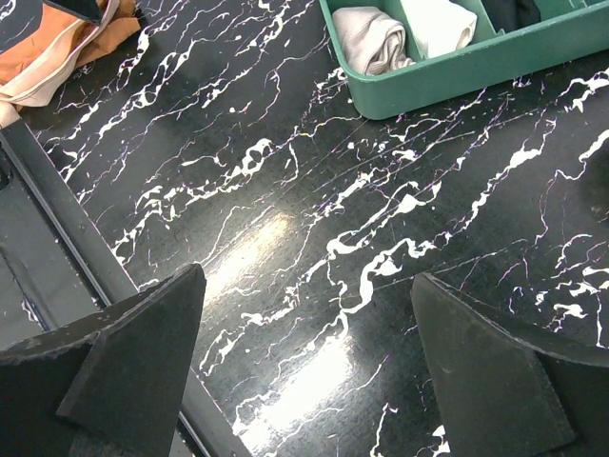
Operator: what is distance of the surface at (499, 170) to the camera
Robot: around 33.3 centimetres
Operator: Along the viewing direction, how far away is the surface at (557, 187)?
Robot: around 32.1 centimetres
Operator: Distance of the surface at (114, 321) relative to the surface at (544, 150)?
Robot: around 36.5 centimetres
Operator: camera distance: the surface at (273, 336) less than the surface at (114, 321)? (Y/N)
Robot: N
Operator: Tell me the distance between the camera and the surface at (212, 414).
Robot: around 34.2 centimetres
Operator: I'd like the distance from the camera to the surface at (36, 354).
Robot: around 6.2 centimetres
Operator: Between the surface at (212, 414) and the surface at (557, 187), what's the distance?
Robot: around 37.0 centimetres
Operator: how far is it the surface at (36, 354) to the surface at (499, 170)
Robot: around 35.5 centimetres
